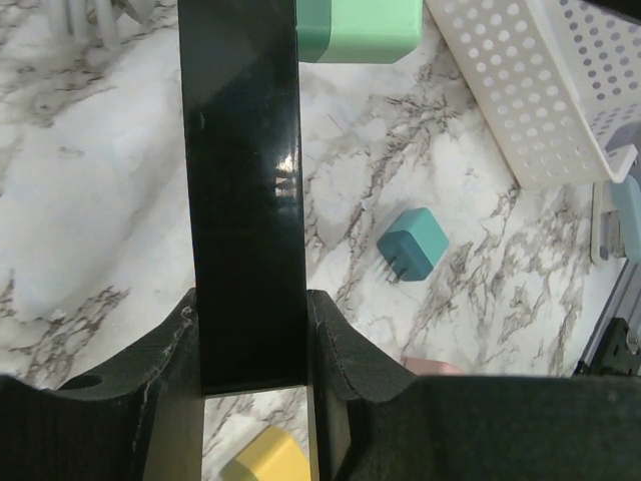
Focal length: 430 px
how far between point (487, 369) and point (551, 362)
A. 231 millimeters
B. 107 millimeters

B

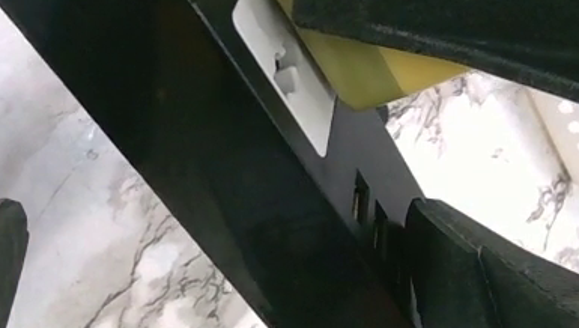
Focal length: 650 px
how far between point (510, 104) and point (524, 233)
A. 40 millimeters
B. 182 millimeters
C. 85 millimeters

C

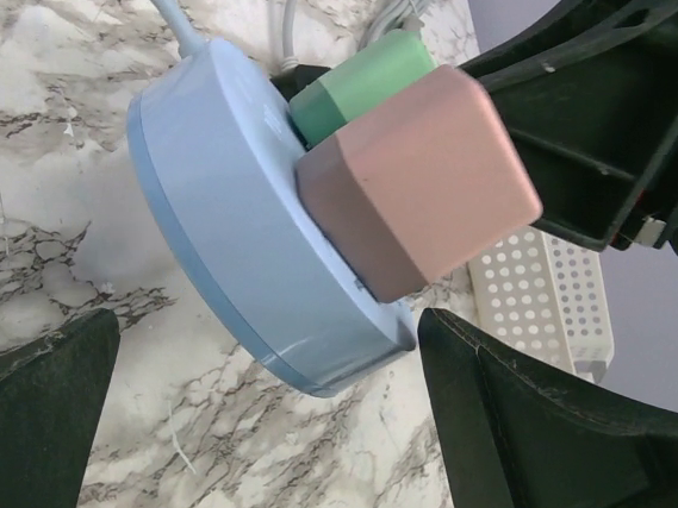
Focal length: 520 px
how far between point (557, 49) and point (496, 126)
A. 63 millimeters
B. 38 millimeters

A

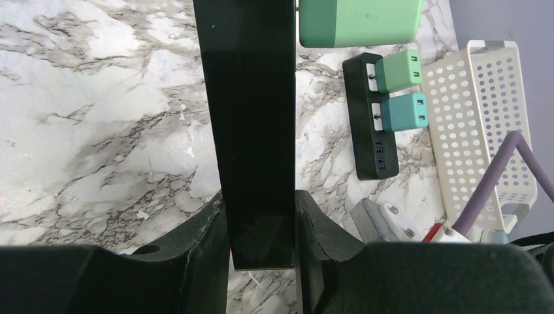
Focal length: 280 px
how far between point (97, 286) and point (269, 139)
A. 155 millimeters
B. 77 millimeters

B

